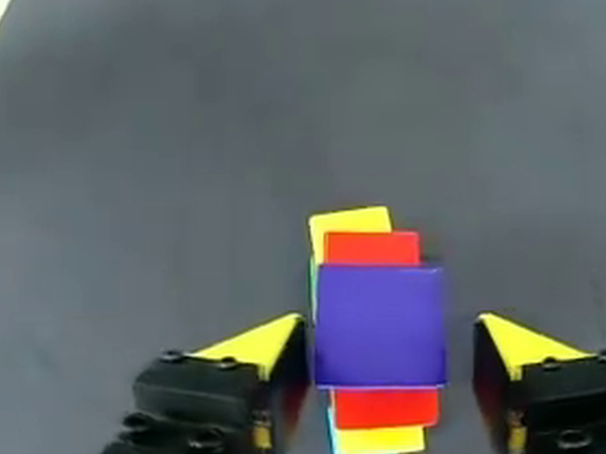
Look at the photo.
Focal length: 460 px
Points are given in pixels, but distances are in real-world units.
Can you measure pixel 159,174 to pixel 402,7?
~21.7 centimetres
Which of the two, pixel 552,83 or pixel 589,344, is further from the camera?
pixel 552,83
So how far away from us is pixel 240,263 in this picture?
~26.4 centimetres
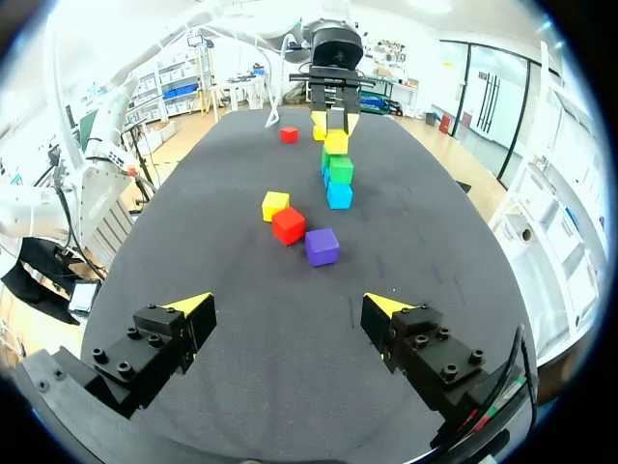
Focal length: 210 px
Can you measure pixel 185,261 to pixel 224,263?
~5.5 centimetres
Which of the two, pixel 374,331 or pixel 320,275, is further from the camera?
pixel 320,275
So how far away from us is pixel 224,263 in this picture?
~23.3 centimetres
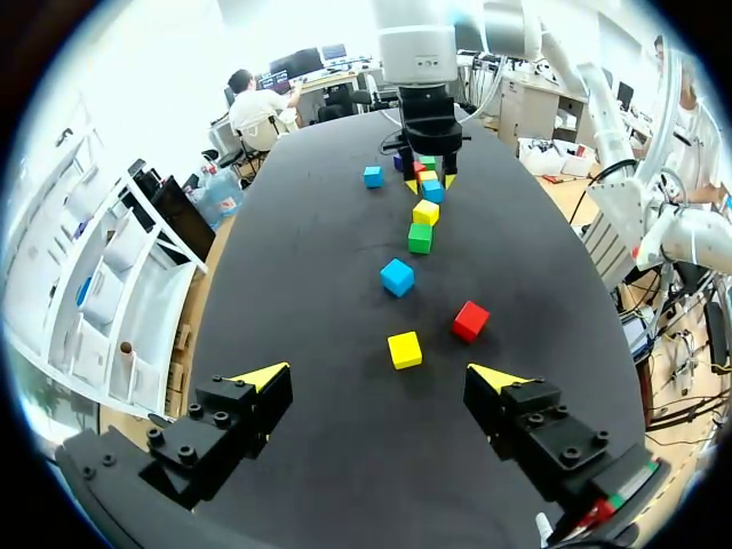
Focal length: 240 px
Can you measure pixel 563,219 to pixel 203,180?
~247.9 centimetres
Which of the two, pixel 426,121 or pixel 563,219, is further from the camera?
pixel 563,219
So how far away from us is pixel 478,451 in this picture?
~19.1 centimetres
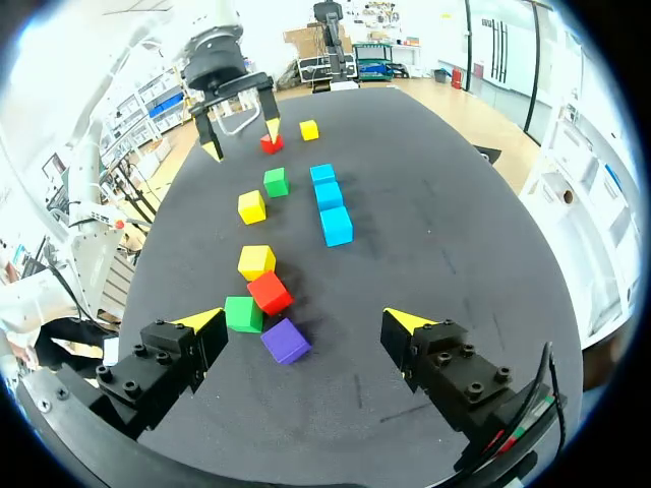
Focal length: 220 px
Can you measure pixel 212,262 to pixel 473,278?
~32.3 centimetres
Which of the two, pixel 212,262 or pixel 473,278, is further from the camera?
pixel 212,262
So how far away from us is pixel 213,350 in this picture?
~8.7 centimetres
